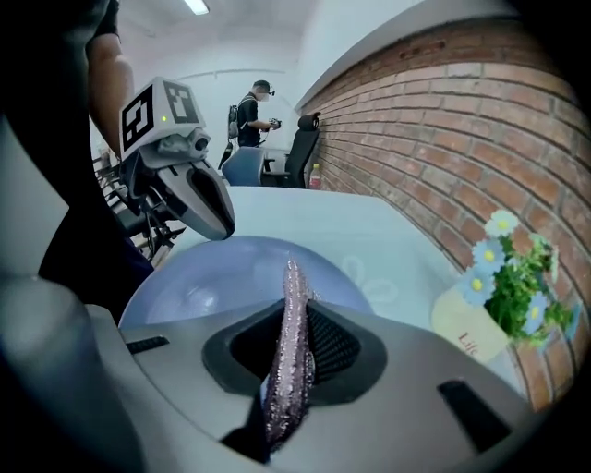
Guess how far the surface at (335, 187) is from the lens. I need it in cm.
It's about 91.3 cm away.

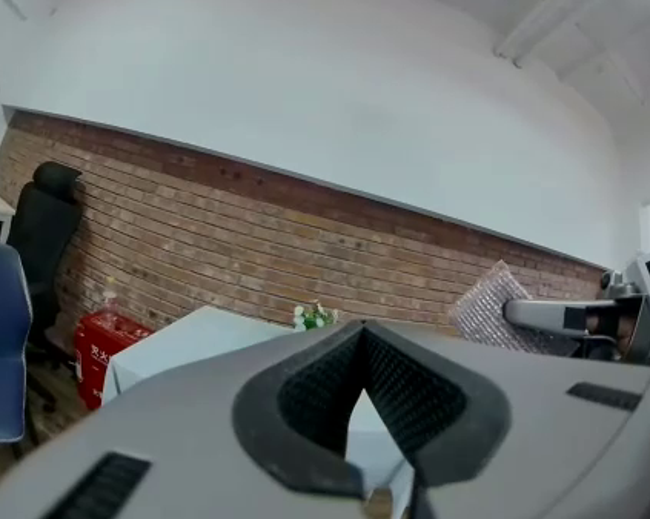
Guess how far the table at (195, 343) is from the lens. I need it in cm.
It's about 70.3 cm away.

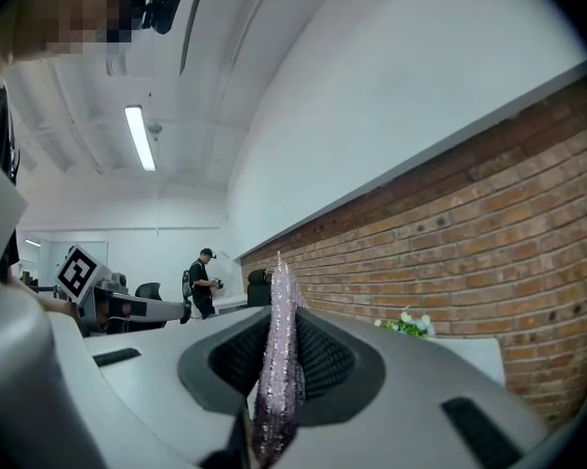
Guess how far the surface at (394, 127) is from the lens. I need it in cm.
It's about 45.7 cm away.

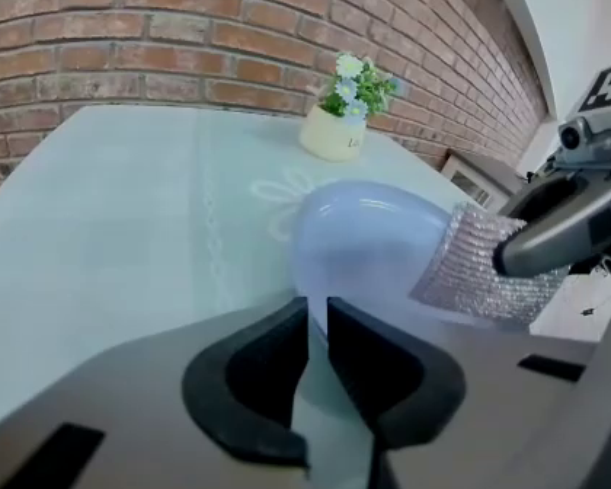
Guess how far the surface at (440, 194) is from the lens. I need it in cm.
It's about 38.6 cm away.

